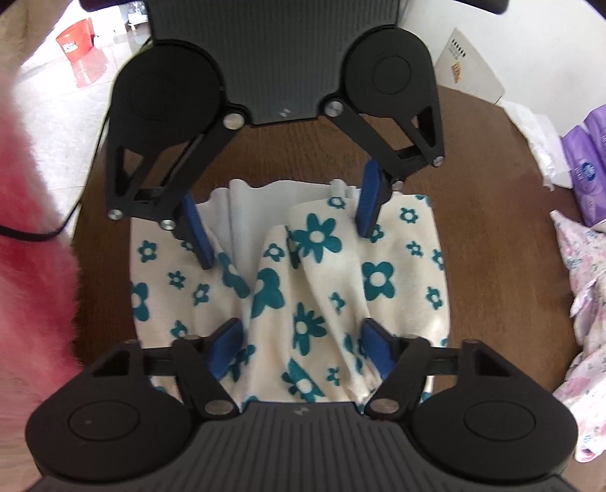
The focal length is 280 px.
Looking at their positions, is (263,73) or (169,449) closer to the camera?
(169,449)

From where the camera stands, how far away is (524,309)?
19.9cm

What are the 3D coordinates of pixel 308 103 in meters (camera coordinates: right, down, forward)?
(0.002, -0.058, 0.097)

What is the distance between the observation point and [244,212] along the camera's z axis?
18.2 centimetres

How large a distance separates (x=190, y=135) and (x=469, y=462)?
123mm

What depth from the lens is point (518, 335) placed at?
19.1 centimetres

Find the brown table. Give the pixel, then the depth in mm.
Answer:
[492, 226], 223 mm

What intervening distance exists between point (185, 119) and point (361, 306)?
13.4 centimetres

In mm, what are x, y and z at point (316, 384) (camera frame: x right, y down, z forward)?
(8, 75, 152)

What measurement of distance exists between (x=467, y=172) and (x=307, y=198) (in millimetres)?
170

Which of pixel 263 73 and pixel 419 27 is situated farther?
pixel 419 27

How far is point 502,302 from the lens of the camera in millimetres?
199

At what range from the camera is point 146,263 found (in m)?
0.166

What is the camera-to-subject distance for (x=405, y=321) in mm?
169

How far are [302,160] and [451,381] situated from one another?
207mm

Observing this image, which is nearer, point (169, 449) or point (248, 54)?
point (169, 449)

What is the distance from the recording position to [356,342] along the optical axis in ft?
0.520

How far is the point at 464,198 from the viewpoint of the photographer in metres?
0.228
